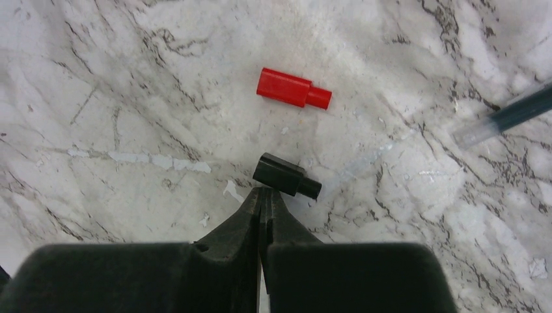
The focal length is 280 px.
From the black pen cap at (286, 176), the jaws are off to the left as seen in the photo.
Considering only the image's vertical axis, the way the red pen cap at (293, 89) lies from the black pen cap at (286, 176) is up.
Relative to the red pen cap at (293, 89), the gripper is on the left.
